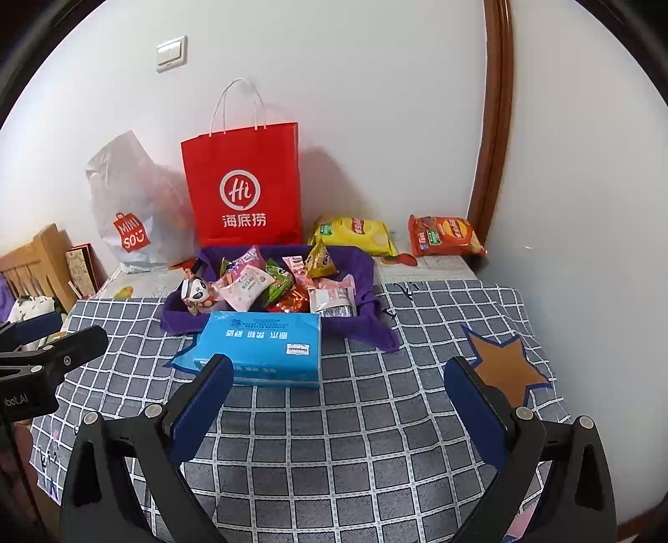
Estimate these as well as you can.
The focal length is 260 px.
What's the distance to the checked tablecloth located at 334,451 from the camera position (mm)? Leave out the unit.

239

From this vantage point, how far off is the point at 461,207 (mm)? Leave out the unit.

647

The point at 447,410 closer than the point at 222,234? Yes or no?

yes

